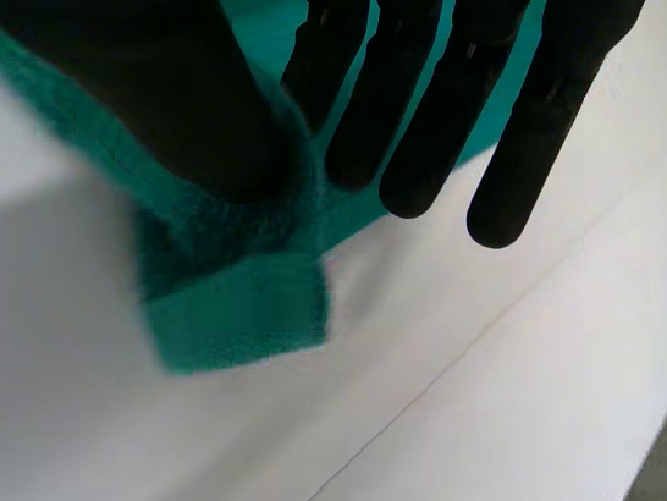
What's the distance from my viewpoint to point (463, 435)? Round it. Roughly 9 in from the viewpoint.
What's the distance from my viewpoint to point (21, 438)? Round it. Roughly 6 in from the viewpoint.
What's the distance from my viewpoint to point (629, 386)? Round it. Roughly 12 in from the viewpoint.
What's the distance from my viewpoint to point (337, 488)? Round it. Roughly 8 in from the viewpoint.
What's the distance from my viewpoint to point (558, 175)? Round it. Roughly 12 in from the viewpoint.
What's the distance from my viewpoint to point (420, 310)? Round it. Roughly 9 in from the viewpoint.
